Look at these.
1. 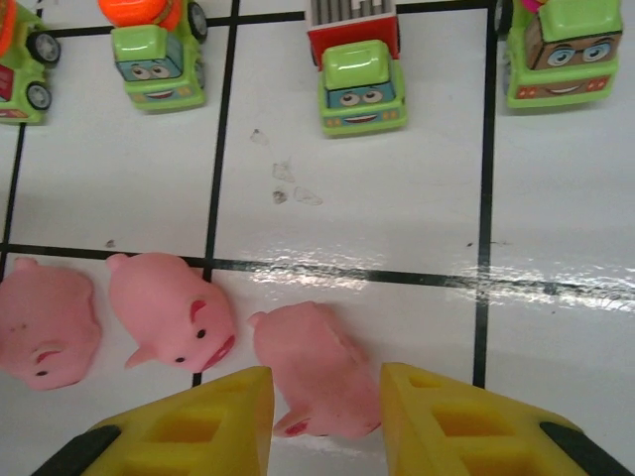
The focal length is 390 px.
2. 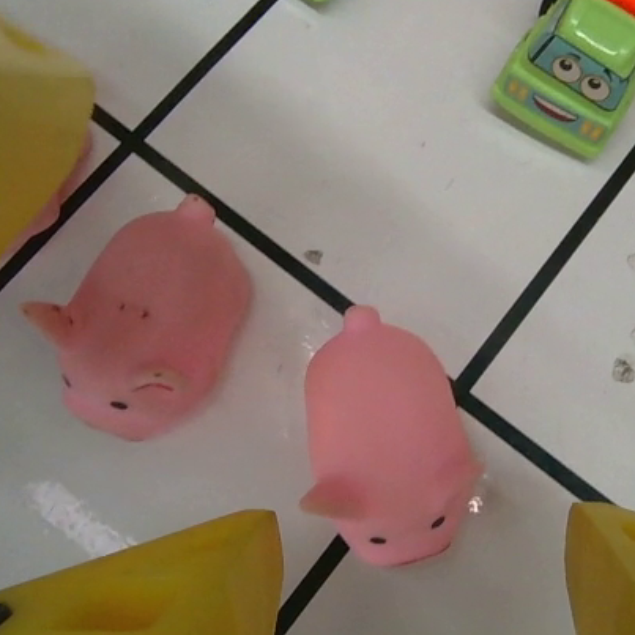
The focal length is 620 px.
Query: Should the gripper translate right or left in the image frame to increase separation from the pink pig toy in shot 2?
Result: right
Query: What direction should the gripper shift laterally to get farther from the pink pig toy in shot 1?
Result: right
